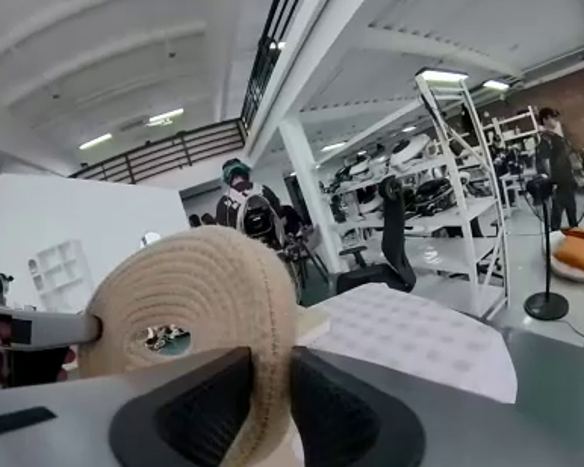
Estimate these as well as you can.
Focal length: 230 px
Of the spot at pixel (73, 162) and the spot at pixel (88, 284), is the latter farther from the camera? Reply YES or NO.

NO

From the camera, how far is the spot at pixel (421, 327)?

0.59 m

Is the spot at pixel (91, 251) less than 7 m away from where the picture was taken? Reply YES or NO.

YES

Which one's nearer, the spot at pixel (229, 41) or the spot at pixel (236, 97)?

the spot at pixel (229, 41)

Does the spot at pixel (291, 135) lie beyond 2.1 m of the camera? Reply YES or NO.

YES

